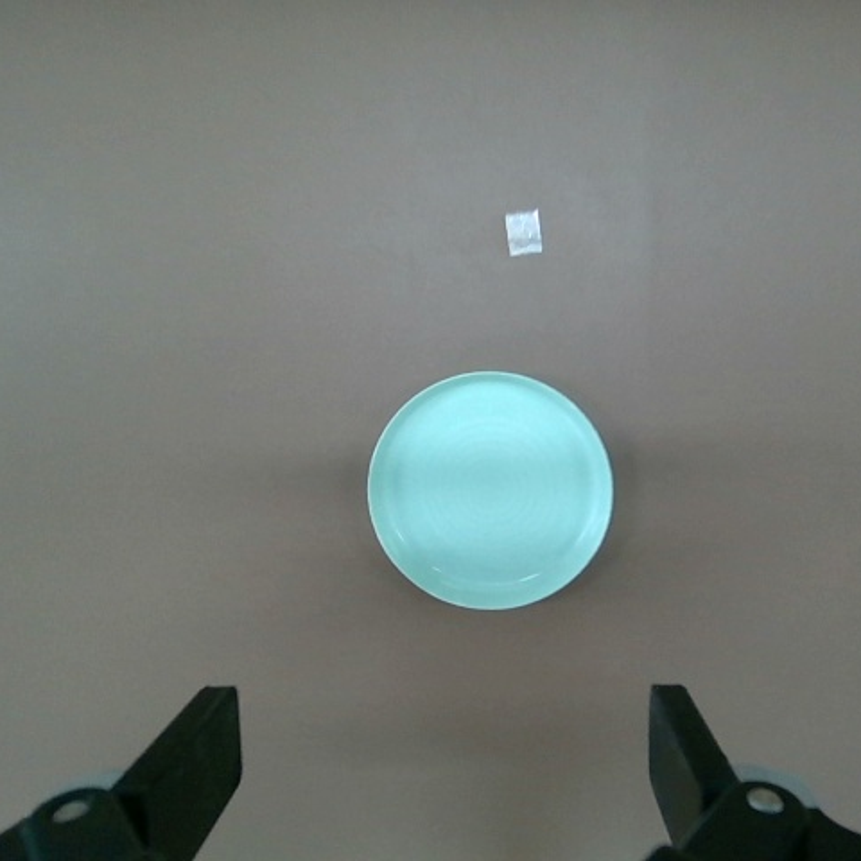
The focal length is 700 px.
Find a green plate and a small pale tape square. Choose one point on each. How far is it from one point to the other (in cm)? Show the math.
Green plate: at (490, 474), depth ~ 53.7 cm
Small pale tape square: at (522, 225), depth ~ 50.7 cm
Gap in the image plane ~ 18.5 cm
Depth gap = 53.7 - 50.7 = 3.0 cm
Distance = sqrt(gap in the image plane**2 + depth gap**2) = sqrt(18.5**2 + 3.0**2) = 18.7 cm
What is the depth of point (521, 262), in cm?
51.2
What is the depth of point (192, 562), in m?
0.558
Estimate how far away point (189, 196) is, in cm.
51.0
